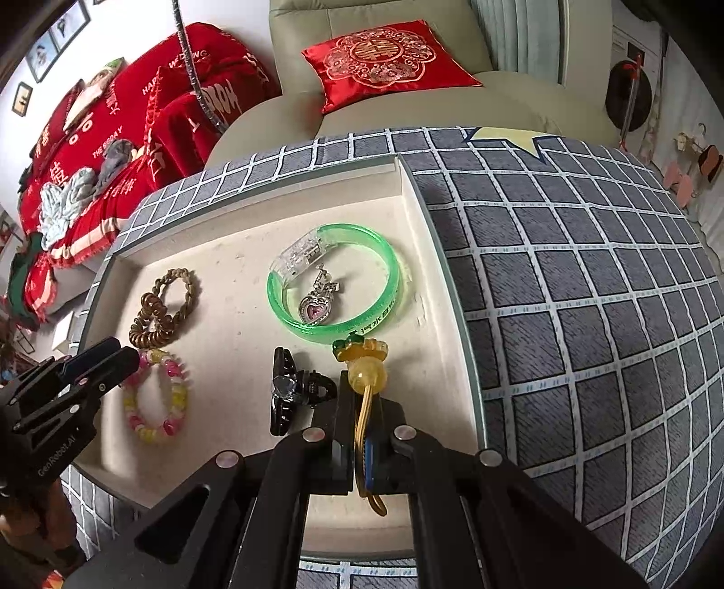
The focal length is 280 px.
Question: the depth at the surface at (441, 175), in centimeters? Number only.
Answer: 19.8

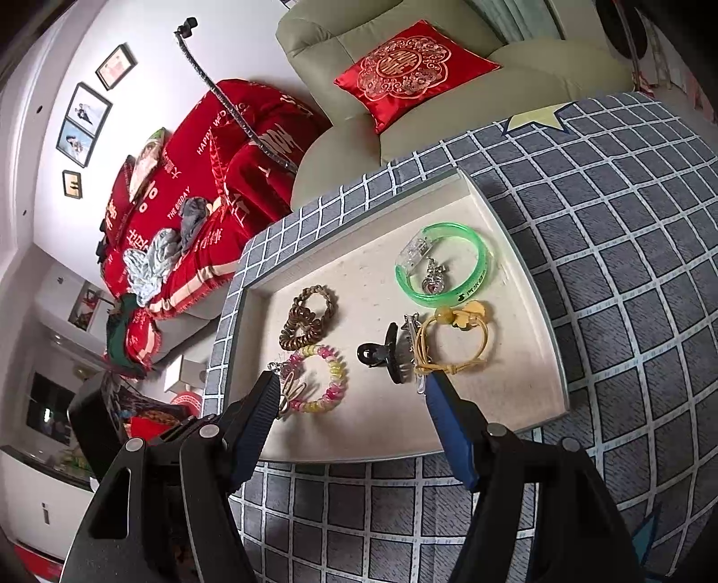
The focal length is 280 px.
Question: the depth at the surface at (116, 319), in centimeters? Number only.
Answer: 202.7

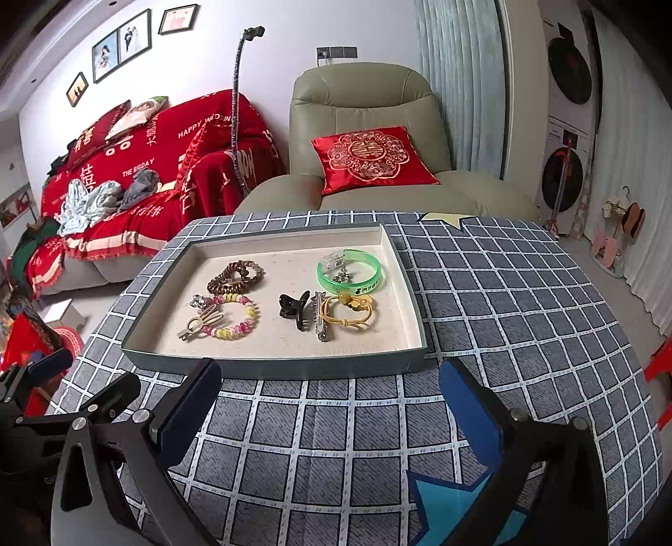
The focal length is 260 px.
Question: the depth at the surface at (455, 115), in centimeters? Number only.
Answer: 96.8

